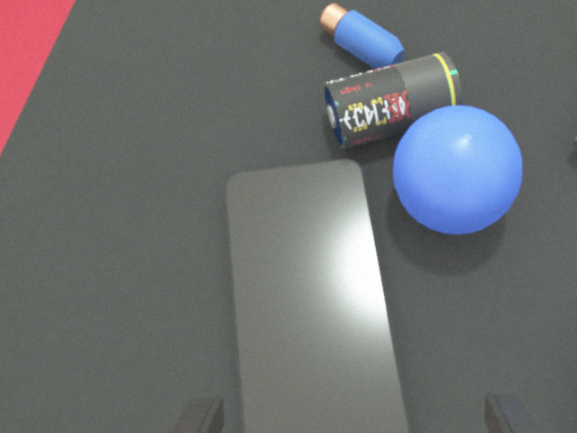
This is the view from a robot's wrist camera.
Q1. Is the plug less than 400 millimetres from where the fingers end?
A: No
B: Yes
A1. B

Q2. What's the approach-axis offset to the battery from the fingertips?
A: 74 millimetres
B: 138 millimetres
C: 40 millimetres
D: 22 millimetres
A2. B

Q3. Homework: in the wrist camera image, how far above or below the gripper axis is the ball?
A: 53 millimetres up
B: 53 millimetres down
A3. A

